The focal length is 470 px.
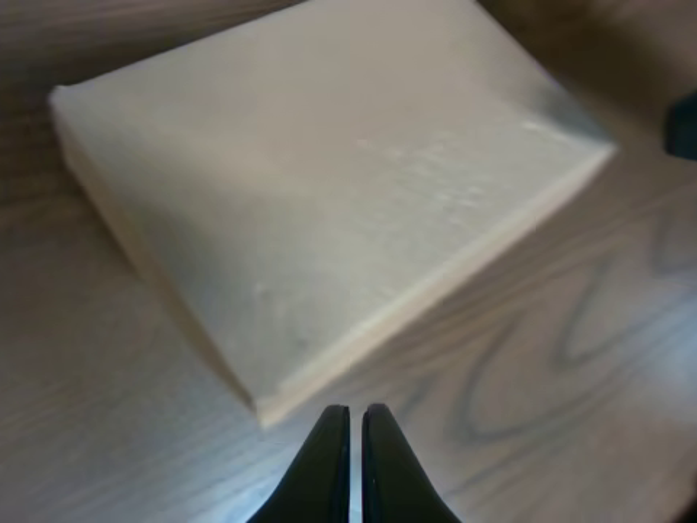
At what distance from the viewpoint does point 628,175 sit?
409 millimetres

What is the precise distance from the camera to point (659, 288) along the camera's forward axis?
396 mm

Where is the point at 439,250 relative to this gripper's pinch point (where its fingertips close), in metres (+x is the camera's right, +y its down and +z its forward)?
(0.035, -0.038, 0.085)

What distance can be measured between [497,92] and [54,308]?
247 millimetres

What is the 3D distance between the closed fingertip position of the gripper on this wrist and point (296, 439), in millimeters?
195

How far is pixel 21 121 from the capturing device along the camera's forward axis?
0.257 m

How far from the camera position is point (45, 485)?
0.231 meters

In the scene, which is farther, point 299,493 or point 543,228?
point 543,228

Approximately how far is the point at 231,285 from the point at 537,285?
0.870 feet

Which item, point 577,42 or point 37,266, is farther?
point 577,42

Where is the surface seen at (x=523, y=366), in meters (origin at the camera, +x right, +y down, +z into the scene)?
(0.126, 0.076, 0.336)

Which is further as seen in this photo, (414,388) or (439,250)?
(414,388)

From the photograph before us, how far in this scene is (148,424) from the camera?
0.823 ft

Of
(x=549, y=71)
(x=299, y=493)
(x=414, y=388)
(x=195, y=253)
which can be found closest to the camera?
(x=299, y=493)

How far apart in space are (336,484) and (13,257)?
251mm

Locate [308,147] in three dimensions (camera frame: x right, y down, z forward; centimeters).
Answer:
(-1.6, -4.5, 18.7)

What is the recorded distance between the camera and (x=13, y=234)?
0.246m

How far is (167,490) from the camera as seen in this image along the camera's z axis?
0.248m

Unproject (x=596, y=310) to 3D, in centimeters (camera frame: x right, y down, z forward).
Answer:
(19.6, 3.8, 36.8)

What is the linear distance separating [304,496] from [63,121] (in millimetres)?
174

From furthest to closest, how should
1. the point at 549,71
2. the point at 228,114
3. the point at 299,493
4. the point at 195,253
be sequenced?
the point at 549,71 → the point at 228,114 → the point at 195,253 → the point at 299,493

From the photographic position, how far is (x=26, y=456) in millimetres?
231

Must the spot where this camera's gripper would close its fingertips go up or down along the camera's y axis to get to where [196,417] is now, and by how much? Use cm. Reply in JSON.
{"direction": "down", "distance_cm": 5.2}

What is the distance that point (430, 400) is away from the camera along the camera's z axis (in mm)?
307

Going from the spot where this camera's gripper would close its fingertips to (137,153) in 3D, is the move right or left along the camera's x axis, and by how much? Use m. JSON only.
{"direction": "left", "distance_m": 0.077}

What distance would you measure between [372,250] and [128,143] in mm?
98

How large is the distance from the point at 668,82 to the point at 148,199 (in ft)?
1.645
